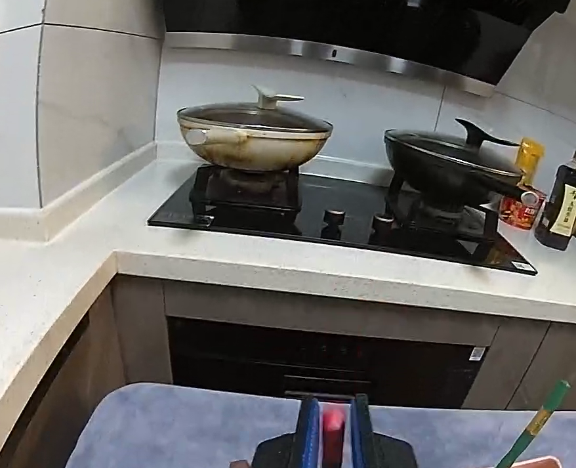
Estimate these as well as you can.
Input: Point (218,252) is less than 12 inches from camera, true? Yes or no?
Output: No
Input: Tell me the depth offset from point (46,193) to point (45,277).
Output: -3.8 inches
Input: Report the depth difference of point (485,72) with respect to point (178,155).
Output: -8.6 inches
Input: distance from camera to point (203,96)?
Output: 42.7 inches
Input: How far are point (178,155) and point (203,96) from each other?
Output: 7.4 inches
